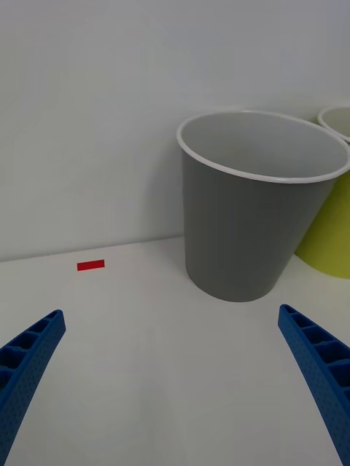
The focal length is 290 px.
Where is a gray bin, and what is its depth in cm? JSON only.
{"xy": [259, 210], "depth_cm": 31.7}
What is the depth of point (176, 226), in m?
0.559
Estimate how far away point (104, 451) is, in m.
0.291
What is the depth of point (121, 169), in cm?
45.1
